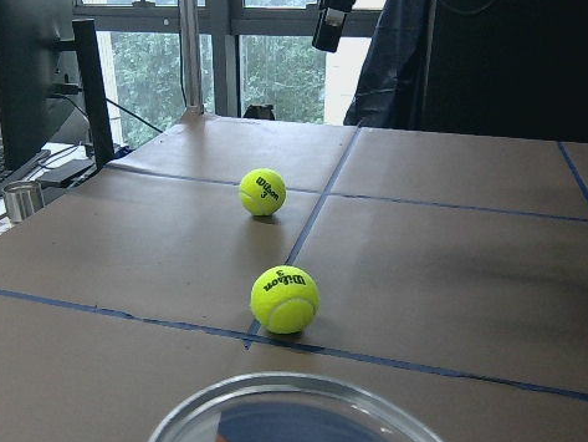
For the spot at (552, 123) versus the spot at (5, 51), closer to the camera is the spot at (5, 51).
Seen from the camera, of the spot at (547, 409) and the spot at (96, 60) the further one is the spot at (96, 60).
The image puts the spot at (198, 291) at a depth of 25.5 inches.
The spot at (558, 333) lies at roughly 23.4 inches from the camera.
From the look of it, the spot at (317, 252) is 29.3 inches from the camera.
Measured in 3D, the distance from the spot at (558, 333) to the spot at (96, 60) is 34.8 inches.
